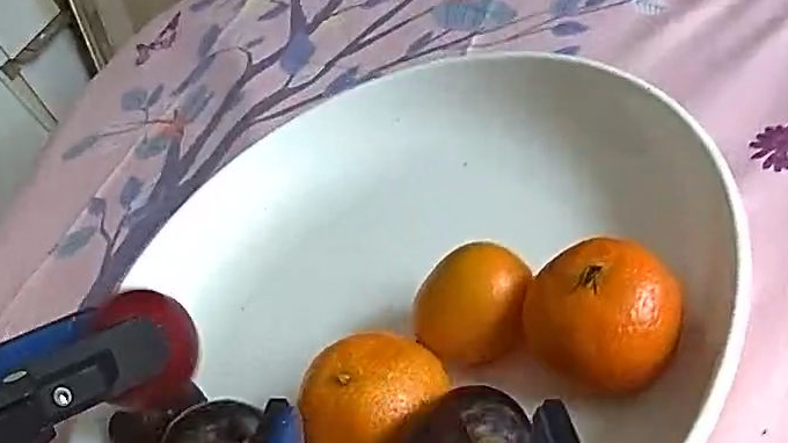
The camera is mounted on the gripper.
To wedge a folded napkin into the gap between the orange seen at x=600, y=316 and the dark fruit seen at x=472, y=441, which side of the orange seen at x=600, y=316 should it go against, from the camera's view: left or right?
A) left
B) right
Answer:
A
Which of the dark fruit seen at x=472, y=441 or the orange seen at x=600, y=316 would a wiper moving upward from the image's bottom border reach sooner?
A) the dark fruit
B) the orange
Answer:
A
Suppose the dark fruit seen at x=472, y=441 is moved to where the orange seen at x=600, y=316 now sits. Which way does it go in the image, right or left?
A) right
B) left
Answer:
A
